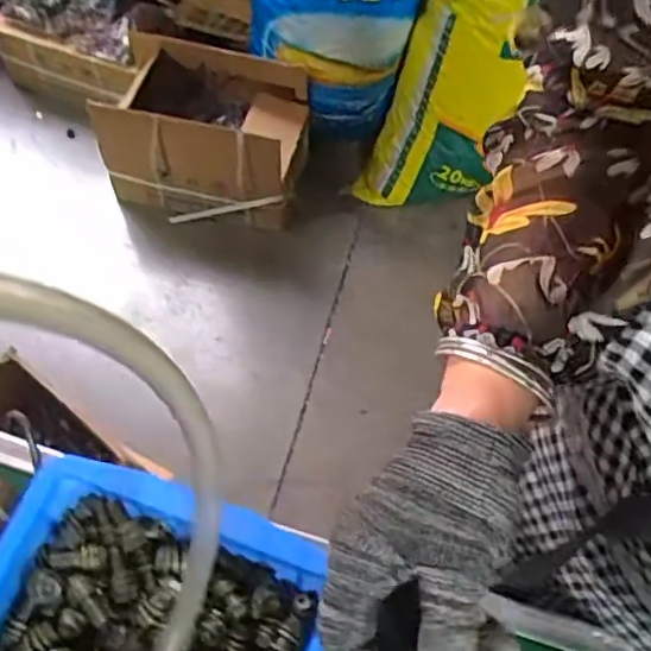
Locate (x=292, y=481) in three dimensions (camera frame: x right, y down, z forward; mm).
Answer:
(-57, 273, 1216)

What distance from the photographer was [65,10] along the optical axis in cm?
156.1

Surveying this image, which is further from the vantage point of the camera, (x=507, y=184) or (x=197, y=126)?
(x=197, y=126)

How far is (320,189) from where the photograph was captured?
62.06 inches

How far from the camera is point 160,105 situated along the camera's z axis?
1574 mm

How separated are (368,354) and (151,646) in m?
0.938

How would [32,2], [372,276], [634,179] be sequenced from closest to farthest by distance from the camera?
[634,179], [372,276], [32,2]

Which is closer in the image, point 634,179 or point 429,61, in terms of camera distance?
point 634,179

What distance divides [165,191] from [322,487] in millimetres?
690

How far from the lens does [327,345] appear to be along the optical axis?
131.3 cm

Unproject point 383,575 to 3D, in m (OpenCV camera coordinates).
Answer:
(0.024, 0.102, 0.284)

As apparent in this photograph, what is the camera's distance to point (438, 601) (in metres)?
0.281

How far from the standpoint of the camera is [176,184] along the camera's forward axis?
1.423m

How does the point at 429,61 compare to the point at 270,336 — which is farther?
the point at 270,336

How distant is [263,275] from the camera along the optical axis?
57.86 inches

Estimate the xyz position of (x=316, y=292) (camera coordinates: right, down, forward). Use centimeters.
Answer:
(-1.9, -6.8, 145.7)

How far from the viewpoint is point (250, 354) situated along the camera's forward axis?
141.0 cm

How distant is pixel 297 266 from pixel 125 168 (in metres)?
0.404

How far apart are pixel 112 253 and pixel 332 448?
71.9 centimetres

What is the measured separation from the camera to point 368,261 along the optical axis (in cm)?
143.3

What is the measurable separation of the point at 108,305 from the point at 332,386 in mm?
614

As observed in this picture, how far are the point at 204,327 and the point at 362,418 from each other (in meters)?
0.367

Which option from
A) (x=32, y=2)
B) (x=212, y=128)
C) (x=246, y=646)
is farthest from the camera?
(x=32, y=2)
